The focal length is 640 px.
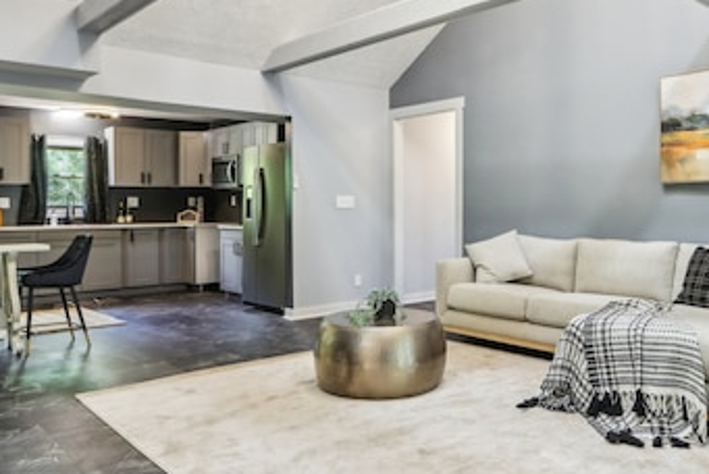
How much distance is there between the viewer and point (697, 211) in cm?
435

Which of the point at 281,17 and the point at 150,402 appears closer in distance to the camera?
the point at 150,402

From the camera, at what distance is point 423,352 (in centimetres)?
367

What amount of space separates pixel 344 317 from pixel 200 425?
99 cm

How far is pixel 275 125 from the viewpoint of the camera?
23.3 feet

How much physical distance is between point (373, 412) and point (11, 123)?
6515 millimetres

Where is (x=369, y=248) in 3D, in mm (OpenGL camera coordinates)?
(193, -118, -7075)

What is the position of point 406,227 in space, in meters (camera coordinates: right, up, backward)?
(0.62, 0.11, -7.23)

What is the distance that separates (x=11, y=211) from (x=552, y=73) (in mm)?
6635

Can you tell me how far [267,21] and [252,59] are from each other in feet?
1.76

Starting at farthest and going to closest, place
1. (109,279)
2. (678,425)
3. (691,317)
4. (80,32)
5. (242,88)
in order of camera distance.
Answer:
1. (109,279)
2. (242,88)
3. (80,32)
4. (691,317)
5. (678,425)

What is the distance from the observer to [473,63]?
6.11 metres

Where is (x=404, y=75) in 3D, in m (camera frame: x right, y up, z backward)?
(0.57, 1.77, -6.91)

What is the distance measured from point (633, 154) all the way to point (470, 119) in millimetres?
1825

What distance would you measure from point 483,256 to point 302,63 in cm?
242

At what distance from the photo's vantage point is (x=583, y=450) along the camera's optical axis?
282 cm

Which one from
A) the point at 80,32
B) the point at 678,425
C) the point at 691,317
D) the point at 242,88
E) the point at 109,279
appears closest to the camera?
the point at 678,425

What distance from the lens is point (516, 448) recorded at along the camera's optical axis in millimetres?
2899

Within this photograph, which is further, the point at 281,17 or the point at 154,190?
the point at 154,190

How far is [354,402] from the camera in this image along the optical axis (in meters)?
3.68

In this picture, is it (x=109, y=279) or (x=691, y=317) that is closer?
(x=691, y=317)

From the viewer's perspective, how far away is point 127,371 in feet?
15.4

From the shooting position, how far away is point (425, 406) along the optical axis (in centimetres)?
354
